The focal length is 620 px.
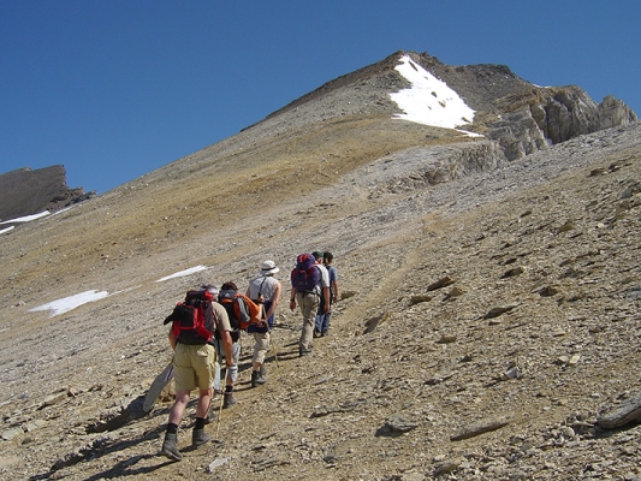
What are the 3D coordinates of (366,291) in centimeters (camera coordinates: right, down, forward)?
(96, 107, 1301)

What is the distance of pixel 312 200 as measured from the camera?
3231 centimetres

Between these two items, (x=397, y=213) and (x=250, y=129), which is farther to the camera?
(x=250, y=129)

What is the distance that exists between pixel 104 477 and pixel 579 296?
21.0 feet

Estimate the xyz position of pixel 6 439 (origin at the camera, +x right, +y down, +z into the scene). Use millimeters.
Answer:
(-4910, 3113, 9714)

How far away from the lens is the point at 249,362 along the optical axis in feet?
34.6

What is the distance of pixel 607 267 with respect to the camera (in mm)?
8973

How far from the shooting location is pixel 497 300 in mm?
9495

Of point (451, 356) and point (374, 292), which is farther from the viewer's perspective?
point (374, 292)

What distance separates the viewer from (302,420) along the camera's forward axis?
7.41 metres

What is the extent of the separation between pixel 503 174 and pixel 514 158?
72.3 ft

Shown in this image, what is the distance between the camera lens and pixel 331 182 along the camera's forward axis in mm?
35782

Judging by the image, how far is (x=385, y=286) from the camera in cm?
1286

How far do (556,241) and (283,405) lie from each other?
20.4 ft

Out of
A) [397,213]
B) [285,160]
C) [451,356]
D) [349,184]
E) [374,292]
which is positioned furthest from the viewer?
[285,160]

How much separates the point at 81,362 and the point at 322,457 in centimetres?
994

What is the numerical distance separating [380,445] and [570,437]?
1.85m

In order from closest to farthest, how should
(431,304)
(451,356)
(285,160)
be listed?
(451,356) < (431,304) < (285,160)

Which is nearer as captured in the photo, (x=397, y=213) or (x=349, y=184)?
(x=397, y=213)

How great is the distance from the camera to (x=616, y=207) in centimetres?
1176

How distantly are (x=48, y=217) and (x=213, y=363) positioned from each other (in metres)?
58.4

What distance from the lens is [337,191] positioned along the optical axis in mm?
33001

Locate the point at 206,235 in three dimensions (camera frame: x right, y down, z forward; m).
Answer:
(-5.73, -0.27, 31.17)
